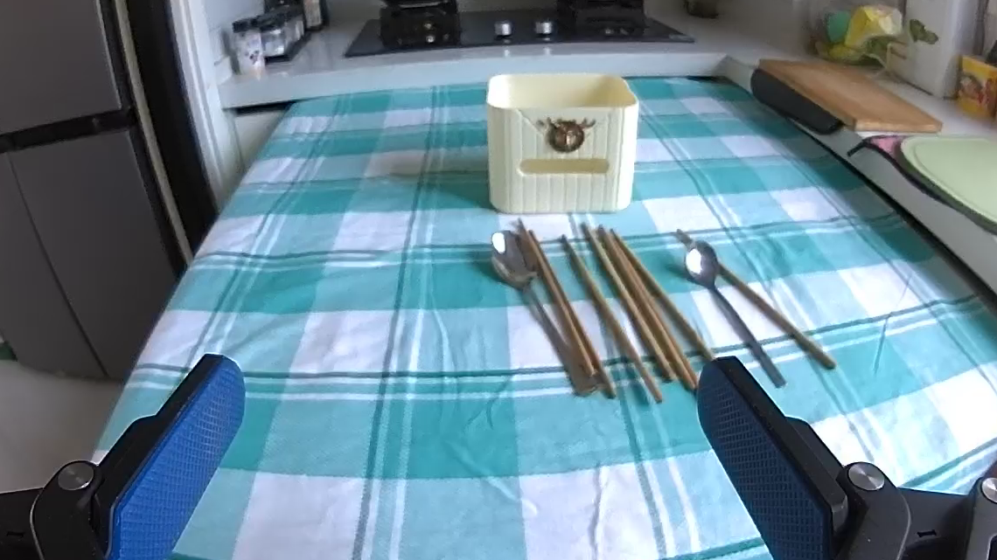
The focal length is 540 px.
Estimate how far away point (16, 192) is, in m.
0.975
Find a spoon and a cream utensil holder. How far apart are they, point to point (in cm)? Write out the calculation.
Spoon: at (509, 264), depth ≈ 49.5 cm
Cream utensil holder: at (562, 134), depth ≈ 54.9 cm
Offset across the image ≈ 14.0 cm
Depth offset = 54.9 − 49.5 = 5.4 cm
Straight-line distance = √(offset across the image² + depth offset²) = √(14.0² + 5.4²) = 15.0 cm
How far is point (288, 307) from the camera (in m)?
0.474
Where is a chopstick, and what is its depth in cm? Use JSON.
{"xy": [582, 273], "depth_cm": 49.5}
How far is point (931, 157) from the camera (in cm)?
51.4
